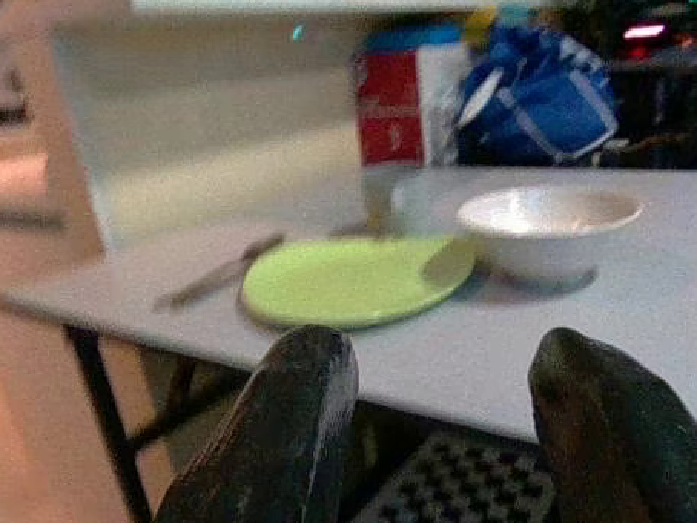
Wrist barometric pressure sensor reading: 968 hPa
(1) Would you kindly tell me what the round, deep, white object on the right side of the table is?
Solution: A bowl
(2) Tell me if the point near (218, 272) is farther away than the spot at pixel (693, 134). Reply YES or NO.
Solution: NO.
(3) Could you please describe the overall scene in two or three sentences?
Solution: A gripper with two dark fingers faces a pale table holding tableware, including a flat green plate and a white bowl. Toward the back are a red and white box and a blue bag. The image is blurry and grainy.
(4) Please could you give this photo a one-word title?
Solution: Tableware
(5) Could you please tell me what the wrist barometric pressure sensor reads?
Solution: 968 hPa
